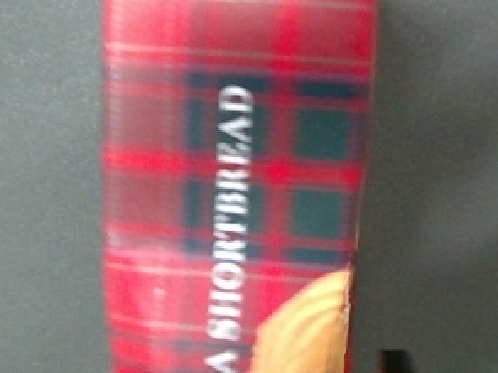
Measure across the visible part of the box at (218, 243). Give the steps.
Actual span ≈ 3.8 cm
Opposite edges: (103, 243), (355, 243)
Apparent span = 355 - 103 = 252 px
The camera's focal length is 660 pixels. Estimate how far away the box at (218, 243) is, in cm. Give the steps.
Depth = focal length · actual span / apparent span = 660 · 3.8 / 252 = 10.0 cm
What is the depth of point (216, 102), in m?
0.095
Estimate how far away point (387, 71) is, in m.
0.193
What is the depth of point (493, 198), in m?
0.198
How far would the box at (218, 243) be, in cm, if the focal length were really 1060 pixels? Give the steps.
Depth = focal length · actual span / apparent span = 1060 · 3.8 / 252 = 16.0 cm
